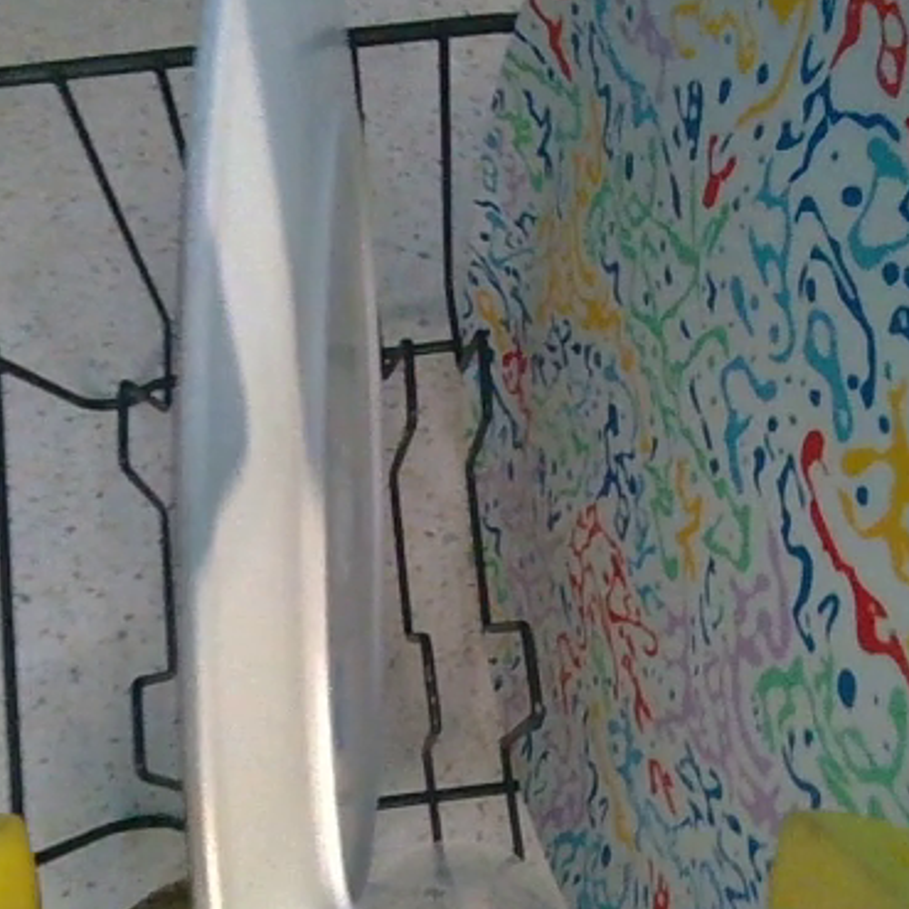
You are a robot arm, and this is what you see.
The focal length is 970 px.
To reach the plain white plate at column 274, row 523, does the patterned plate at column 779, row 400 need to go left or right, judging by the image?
left

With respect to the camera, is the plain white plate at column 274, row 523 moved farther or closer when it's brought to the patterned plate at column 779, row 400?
farther

